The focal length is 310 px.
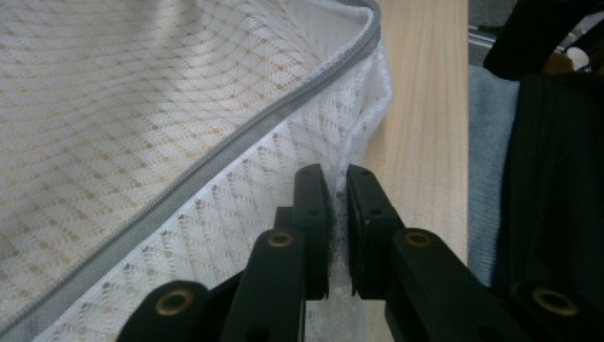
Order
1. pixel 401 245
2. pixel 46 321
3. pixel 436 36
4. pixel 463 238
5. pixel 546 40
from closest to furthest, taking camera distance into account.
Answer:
pixel 401 245
pixel 46 321
pixel 463 238
pixel 436 36
pixel 546 40

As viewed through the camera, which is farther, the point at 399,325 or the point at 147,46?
the point at 147,46

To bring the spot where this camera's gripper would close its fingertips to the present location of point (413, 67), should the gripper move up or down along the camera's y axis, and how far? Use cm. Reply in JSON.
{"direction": "up", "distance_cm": 5.6}

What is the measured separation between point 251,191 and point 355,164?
0.121 ft

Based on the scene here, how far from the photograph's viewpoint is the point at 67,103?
0.135 meters

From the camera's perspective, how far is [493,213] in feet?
0.554

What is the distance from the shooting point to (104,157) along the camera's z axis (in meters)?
0.123

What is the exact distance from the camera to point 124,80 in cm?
14.1

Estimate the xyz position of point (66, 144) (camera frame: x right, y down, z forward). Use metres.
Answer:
(-0.096, -0.011, 0.125)

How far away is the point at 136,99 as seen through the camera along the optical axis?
0.137 meters

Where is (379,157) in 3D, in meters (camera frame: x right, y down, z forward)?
(0.032, -0.006, 0.128)

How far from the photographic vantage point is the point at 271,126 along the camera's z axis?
0.108 m

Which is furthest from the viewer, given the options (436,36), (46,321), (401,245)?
(436,36)

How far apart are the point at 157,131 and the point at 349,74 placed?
8.3 cm

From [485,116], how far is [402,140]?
10.3 cm

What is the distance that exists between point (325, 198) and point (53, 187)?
10.4 centimetres

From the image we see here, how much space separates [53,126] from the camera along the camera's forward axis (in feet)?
0.424

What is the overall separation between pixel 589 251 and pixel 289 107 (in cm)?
16.4

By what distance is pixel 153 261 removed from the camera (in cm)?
9.1

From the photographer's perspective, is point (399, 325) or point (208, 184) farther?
point (208, 184)

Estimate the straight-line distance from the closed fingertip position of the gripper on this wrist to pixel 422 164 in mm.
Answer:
45

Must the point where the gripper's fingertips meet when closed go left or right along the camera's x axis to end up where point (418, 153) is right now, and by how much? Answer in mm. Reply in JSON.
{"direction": "right", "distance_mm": 39}

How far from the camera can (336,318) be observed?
9.4cm

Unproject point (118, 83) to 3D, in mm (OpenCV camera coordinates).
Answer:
(-83, -40, 140)

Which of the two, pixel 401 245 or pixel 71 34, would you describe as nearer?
pixel 401 245

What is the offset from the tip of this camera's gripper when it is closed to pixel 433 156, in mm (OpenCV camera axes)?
(46, -14, 17)

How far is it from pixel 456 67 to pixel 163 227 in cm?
14.5
